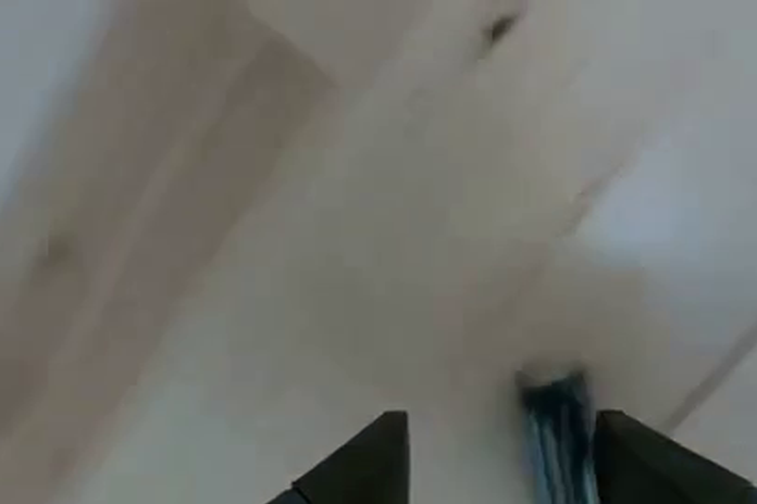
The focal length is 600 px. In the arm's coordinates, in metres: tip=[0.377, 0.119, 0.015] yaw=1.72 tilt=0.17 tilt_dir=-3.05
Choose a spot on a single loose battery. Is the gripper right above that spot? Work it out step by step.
Single loose battery: at (561, 477)
Where the gripper would land: (489, 412)
Gap right in the picture ≈ 0.014 m
Gap up in the picture ≈ -0.011 m
Picture right, in the arm's axes = (cos(yaw), sin(yaw)) = (cos(1.72), sin(1.72)) = (-0.149, 0.989)
Picture up, in the arm's axes = (-sin(yaw), cos(yaw)) = (-0.989, -0.149)
Move = gap right * picture right + gap up * picture up = 0.014 * (-0.149, 0.989) + (-0.011) * (-0.989, -0.149) = (0.009, 0.015) m
New position = tip + move = (0.377, 0.119) + (0.009, 0.015) = (0.386, 0.134) m
Length of the move = sqrt(0.009^2 + 0.015^2) = 0.017 m
Lined up (within 0.02 m)? 0.017 < 0.02, so yes
